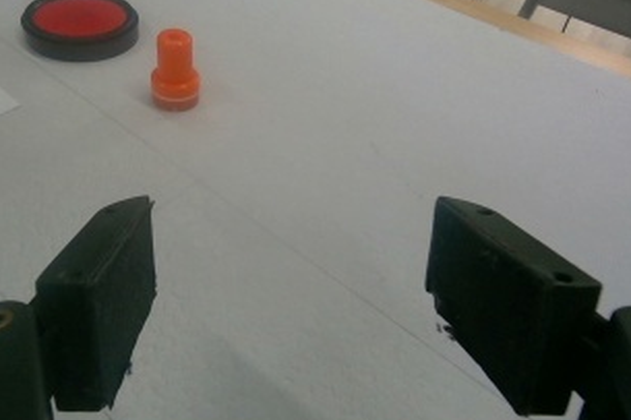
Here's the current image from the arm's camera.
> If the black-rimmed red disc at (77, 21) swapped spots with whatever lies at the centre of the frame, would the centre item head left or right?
Left
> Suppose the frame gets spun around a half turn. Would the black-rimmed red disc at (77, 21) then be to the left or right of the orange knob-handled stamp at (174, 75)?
Right
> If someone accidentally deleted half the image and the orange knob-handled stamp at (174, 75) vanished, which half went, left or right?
Left
